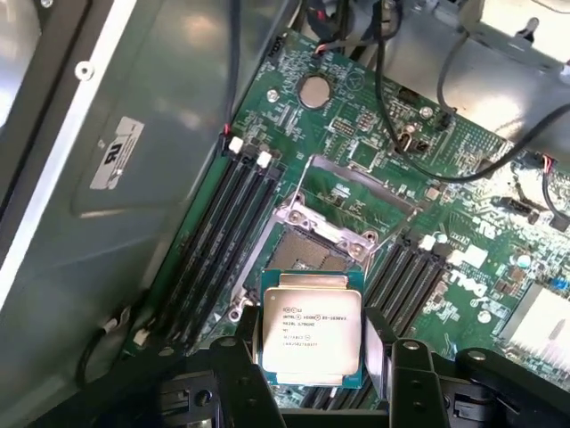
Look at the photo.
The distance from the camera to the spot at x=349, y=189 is 239 mm.
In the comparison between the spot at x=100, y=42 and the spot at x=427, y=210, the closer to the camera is the spot at x=100, y=42.
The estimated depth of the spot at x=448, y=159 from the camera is 231 mm.
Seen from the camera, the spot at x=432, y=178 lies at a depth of 233 mm.
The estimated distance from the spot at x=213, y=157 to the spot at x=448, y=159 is 159 mm.
